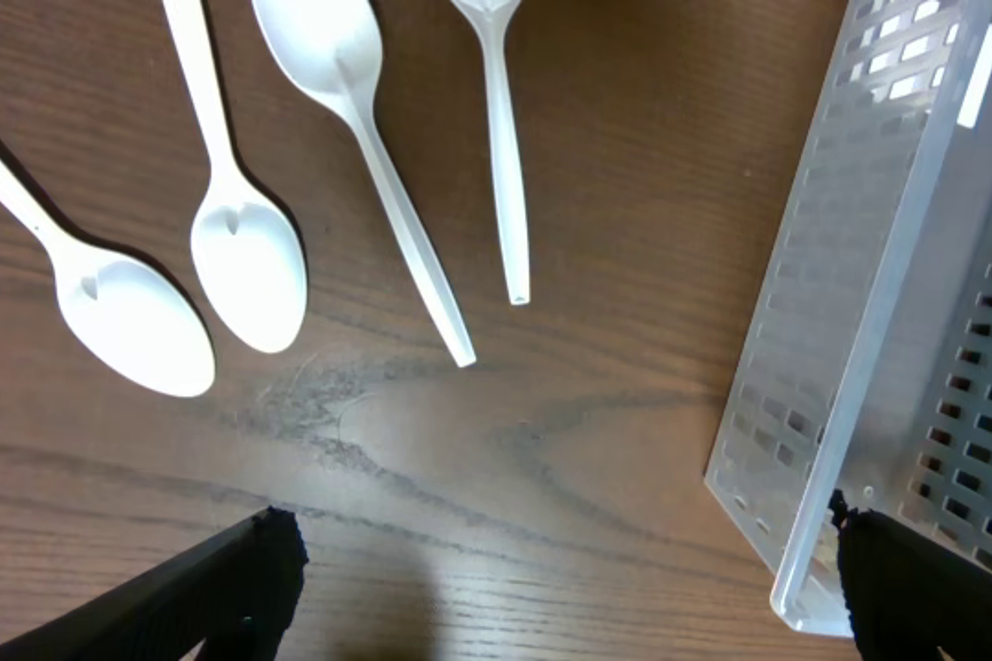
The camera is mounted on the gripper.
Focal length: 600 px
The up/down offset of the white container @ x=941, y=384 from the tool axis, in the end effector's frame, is 0.079 m down.
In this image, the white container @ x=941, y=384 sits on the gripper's right.
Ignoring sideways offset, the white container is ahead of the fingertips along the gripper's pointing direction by 0.178 m.
